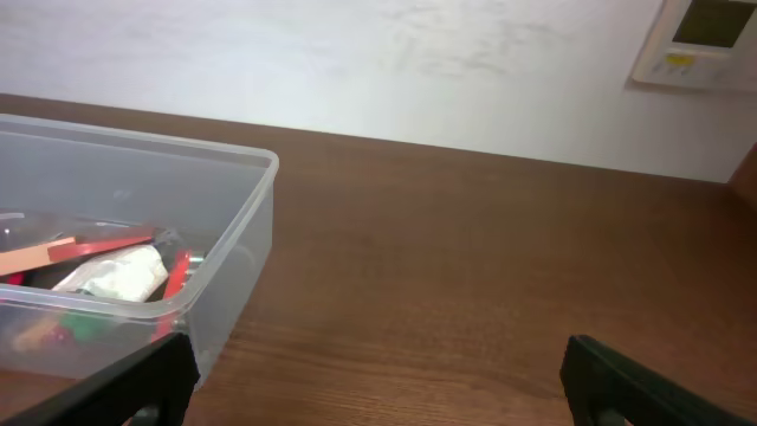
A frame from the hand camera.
how far sideways is the container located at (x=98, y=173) from the tool tip
[A] 0.261 m right
[B] 0.261 m left
=> [B]
Suppose you drive the end effector forward by 0.1 m. Would you still come up short of the container?
[A] Yes
[B] No
=> [A]
